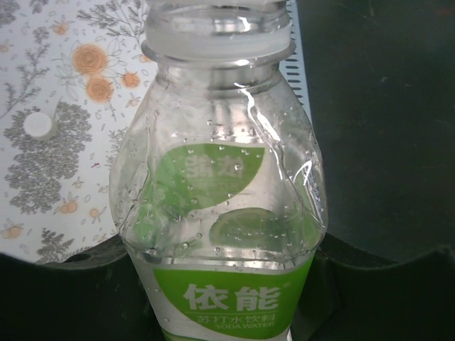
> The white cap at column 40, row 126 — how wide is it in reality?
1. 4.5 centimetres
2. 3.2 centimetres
2
